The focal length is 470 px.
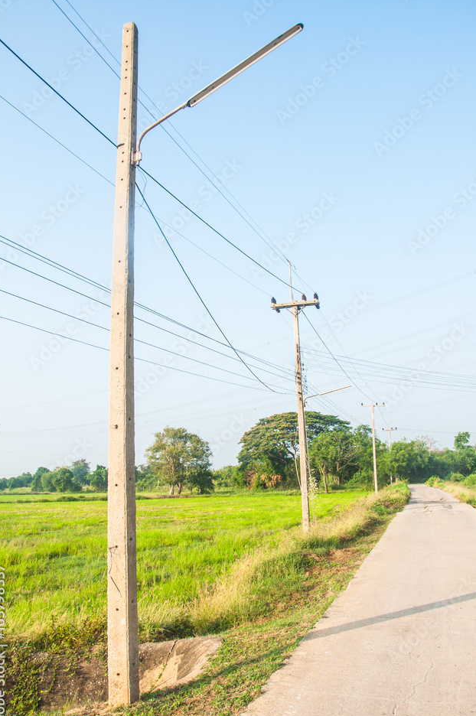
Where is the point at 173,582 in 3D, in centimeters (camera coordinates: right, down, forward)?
(-128, 444, 918)

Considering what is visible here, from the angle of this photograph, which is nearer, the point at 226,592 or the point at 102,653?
the point at 102,653

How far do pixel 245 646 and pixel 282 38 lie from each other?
6837 mm

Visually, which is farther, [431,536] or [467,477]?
[467,477]

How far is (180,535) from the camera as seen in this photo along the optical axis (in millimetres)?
18968

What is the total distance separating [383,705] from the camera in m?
3.81

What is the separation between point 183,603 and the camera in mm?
7727

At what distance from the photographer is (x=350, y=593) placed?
26.2 feet

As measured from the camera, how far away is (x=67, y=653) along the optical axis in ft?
18.9

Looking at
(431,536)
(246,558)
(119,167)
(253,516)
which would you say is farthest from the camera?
(253,516)

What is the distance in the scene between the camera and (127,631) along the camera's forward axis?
4.20m

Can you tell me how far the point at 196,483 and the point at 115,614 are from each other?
61866mm

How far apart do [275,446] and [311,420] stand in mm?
9885

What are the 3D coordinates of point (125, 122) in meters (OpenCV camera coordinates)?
(-1.31, -2.72, 5.42)

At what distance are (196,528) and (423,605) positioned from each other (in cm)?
1625

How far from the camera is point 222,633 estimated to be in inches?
256

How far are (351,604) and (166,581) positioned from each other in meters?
4.43

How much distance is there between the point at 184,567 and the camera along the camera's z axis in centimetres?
1168

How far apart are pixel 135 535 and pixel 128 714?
1.40m

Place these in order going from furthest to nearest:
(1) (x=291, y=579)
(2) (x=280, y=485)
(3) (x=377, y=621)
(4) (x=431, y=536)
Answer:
(2) (x=280, y=485), (4) (x=431, y=536), (1) (x=291, y=579), (3) (x=377, y=621)

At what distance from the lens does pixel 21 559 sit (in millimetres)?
13909

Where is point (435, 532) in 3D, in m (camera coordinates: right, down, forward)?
(6.99, 6.20, 16.48)

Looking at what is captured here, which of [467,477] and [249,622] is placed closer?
[249,622]
